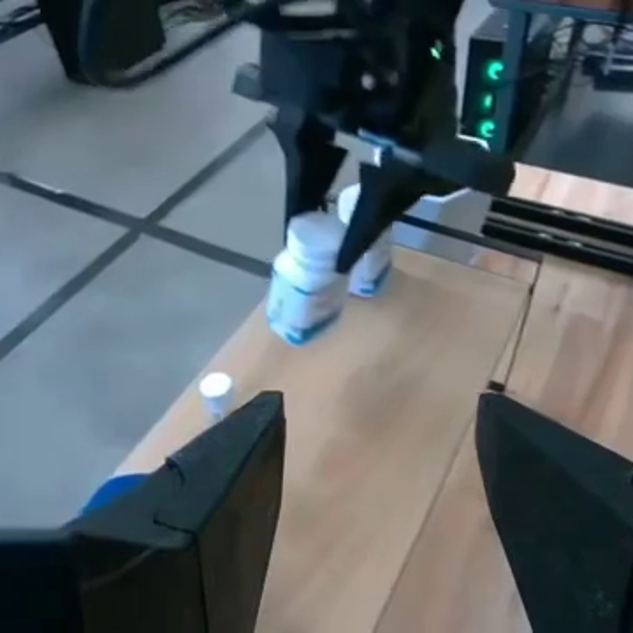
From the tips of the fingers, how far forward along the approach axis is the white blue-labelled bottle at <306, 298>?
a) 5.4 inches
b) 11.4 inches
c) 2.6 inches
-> b)
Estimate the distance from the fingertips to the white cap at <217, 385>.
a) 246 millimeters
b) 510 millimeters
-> a)
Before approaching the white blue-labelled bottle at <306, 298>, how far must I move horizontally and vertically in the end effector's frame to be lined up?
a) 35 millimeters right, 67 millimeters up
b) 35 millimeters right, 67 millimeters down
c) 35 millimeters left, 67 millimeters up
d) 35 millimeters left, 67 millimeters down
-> d)
